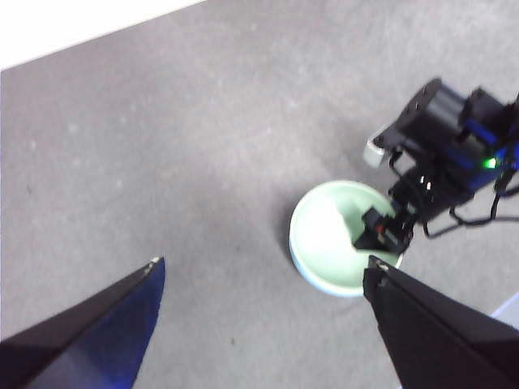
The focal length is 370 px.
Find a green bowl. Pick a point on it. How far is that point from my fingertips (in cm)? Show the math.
Where the fingertips would meet: at (265, 269), depth ≈ 13.3 cm
Green bowl: at (327, 223), depth ≈ 53.0 cm
Ahead = object depth - fingertip depth = 53.0 - 13.3 = 39.7 cm
Right of the fingertips ≈ 8.9 cm
Down from the fingertips ≈ 1.4 cm
Total distance = √(ahead² + right² + down²) = √(39.7² + 8.9² + 1.4²) = 40.7 cm
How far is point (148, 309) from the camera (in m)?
0.114
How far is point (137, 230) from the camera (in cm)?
53.0
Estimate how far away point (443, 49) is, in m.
0.751
